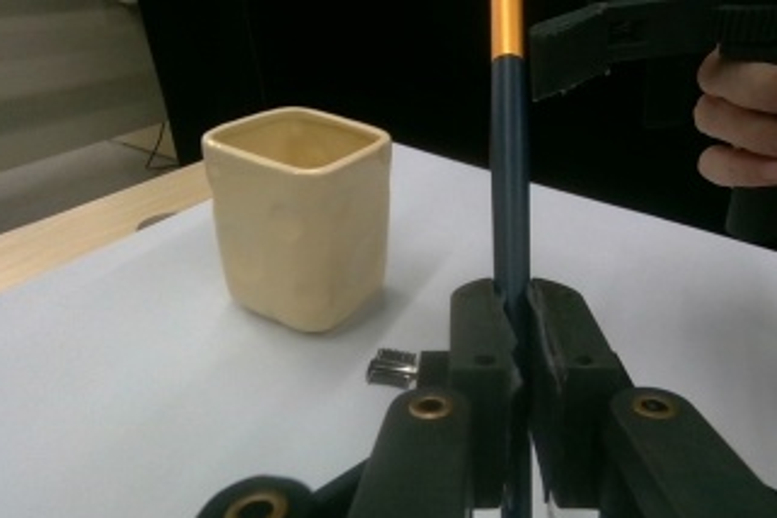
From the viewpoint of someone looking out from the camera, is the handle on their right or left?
Right.

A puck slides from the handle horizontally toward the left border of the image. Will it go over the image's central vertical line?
Yes.

